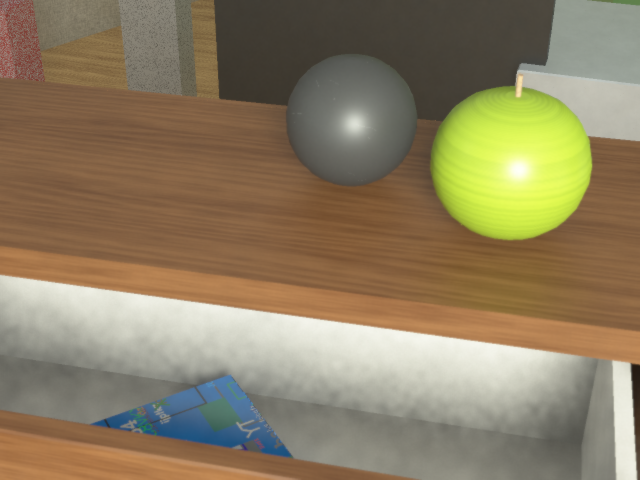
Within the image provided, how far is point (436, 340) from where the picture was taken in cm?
55.1

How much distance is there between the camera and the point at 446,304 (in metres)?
0.433

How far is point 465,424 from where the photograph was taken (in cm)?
57.8

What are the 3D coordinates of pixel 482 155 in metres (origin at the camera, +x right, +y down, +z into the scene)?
(0.071, -0.037, 0.438)

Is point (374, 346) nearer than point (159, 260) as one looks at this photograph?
No

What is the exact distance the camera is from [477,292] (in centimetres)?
44.1

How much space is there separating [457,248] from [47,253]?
0.191m

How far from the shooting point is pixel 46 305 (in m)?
0.602

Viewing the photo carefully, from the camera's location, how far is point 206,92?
12.122 ft

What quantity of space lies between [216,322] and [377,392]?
0.101 meters

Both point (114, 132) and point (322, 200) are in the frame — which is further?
point (114, 132)

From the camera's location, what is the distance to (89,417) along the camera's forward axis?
58.4 cm

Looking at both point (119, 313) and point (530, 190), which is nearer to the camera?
point (530, 190)

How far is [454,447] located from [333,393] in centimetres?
7.6

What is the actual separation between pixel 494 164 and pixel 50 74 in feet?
11.870

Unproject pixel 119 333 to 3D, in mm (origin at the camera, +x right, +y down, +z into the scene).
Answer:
(-120, 56, 600)

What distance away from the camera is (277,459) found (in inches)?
14.98
